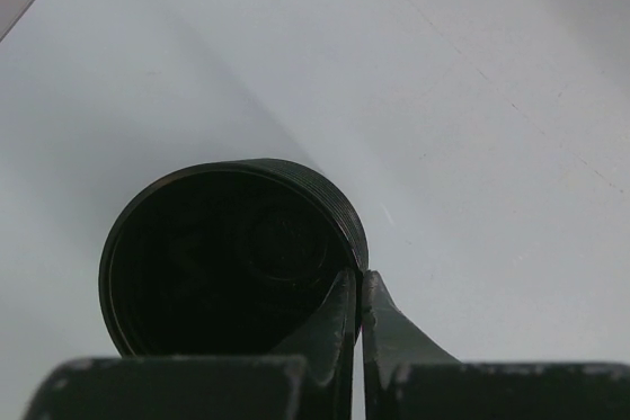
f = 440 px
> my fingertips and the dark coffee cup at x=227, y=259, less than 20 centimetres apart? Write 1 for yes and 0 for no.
1
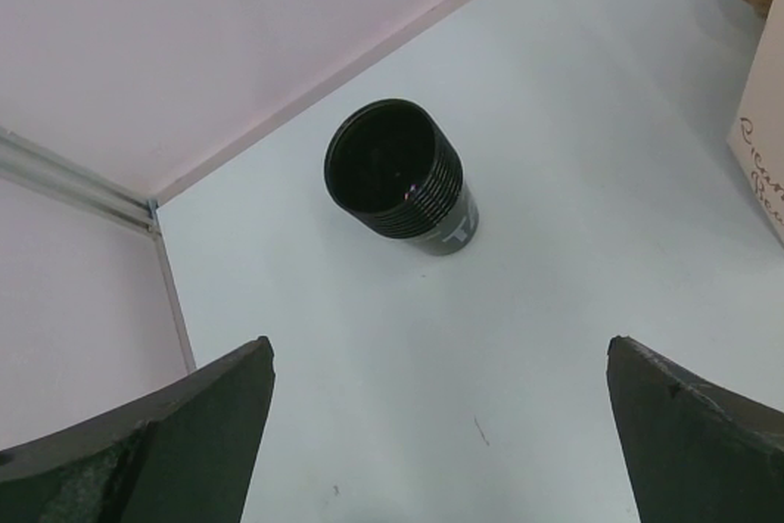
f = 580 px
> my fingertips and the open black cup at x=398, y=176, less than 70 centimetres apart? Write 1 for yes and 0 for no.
1
